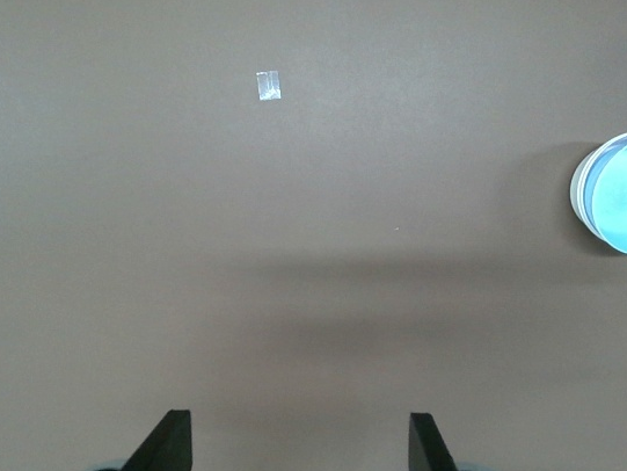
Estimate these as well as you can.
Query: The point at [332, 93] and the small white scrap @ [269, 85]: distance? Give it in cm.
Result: 7.1
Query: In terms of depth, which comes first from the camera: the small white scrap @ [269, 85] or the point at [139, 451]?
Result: point at [139, 451]
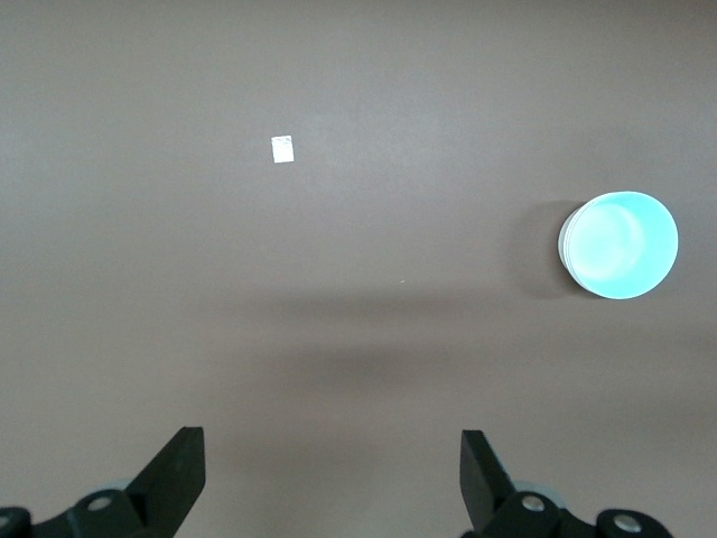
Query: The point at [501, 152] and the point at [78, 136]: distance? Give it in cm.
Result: 51.6
